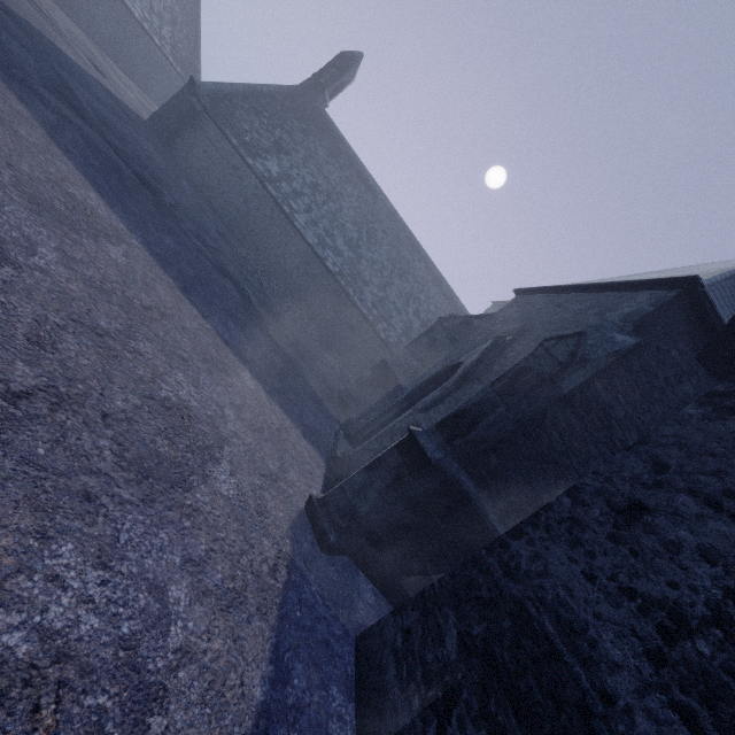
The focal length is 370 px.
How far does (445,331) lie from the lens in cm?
1329

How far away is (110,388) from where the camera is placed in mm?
4312

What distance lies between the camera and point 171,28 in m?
25.8

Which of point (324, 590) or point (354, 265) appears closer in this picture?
point (324, 590)

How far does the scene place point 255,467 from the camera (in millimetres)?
5914

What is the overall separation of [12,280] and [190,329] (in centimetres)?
316

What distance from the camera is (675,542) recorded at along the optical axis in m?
3.52

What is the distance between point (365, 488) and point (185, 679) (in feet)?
11.1

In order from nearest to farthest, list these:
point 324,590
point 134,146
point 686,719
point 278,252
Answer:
point 686,719 → point 324,590 → point 134,146 → point 278,252

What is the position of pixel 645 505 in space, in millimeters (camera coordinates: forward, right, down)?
(4020, 3046, 1514)

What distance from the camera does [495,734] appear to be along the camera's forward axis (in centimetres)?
321

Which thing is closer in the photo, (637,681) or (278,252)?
(637,681)

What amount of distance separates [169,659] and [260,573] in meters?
1.54

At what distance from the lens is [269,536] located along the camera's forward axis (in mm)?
5043

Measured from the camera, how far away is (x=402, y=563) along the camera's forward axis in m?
6.83

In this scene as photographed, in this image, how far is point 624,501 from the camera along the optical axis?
424cm

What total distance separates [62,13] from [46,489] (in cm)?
2792

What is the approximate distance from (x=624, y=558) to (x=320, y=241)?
19.7m

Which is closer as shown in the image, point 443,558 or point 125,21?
point 443,558

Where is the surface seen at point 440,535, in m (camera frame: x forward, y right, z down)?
(6.75, 1.34, 3.09)

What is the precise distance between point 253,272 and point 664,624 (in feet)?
54.8

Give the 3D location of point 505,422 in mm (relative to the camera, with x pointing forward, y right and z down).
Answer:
(6160, 2320, 914)

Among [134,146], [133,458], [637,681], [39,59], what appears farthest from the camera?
[134,146]
